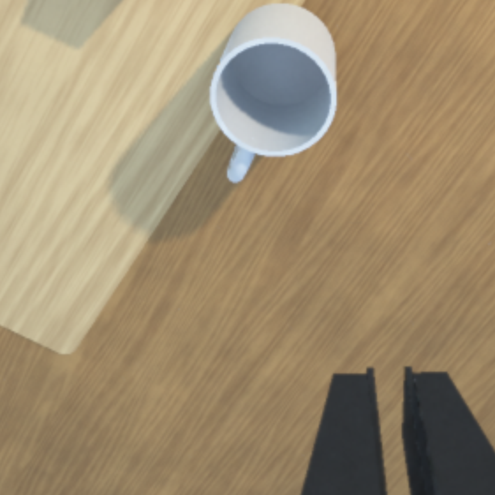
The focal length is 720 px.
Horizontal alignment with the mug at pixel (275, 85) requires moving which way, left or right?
Looks like left.
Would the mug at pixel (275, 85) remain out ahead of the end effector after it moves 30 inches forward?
no
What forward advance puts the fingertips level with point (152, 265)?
0.367 metres ahead.
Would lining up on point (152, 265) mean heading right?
no
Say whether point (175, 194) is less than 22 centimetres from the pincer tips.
no
